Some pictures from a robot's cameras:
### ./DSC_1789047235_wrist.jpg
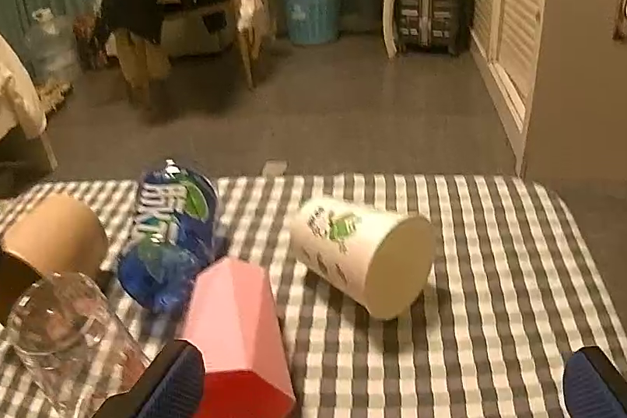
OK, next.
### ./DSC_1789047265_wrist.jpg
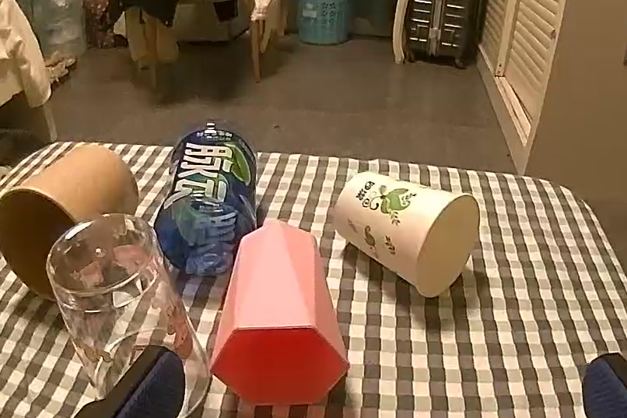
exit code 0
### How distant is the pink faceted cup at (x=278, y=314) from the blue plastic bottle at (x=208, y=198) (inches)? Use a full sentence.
From the blue plastic bottle at (x=208, y=198) to the pink faceted cup at (x=278, y=314) it is 4.0 inches.

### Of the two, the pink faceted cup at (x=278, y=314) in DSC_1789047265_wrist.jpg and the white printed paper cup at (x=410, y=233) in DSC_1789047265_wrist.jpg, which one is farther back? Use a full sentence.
As for the pink faceted cup at (x=278, y=314) in DSC_1789047265_wrist.jpg and the white printed paper cup at (x=410, y=233) in DSC_1789047265_wrist.jpg, the farther away is the white printed paper cup.

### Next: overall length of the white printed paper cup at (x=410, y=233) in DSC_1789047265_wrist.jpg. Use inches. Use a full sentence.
In real life, the white printed paper cup at (x=410, y=233) in DSC_1789047265_wrist.jpg is about 3.9 inches long.

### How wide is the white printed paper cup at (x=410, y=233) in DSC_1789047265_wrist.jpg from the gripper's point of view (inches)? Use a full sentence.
The width of the white printed paper cup at (x=410, y=233) in DSC_1789047265_wrist.jpg is 2.3 inches.

